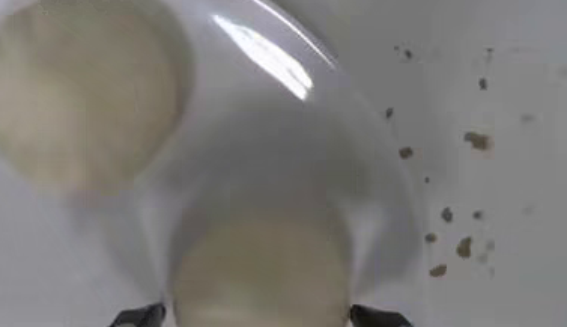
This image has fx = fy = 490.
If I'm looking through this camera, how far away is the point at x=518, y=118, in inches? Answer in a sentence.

Its depth is about 10.7in.

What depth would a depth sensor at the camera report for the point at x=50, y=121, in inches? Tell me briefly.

8.0in or so.

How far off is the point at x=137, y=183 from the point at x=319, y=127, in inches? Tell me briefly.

About 3.5in, straight-line.

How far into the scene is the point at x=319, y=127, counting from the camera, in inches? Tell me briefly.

9.4in or so.

